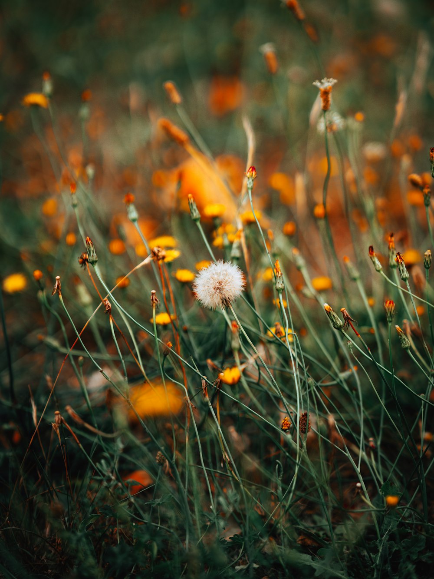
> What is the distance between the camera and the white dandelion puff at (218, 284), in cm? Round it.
Depth: 30 centimetres.
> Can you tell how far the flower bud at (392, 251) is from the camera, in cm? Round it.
Depth: 31 centimetres.
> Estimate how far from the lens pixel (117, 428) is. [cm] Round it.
It's 36 centimetres away.
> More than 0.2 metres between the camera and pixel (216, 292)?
yes
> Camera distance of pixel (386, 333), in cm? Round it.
Looks like 39 centimetres.
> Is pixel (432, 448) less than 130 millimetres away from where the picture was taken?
no
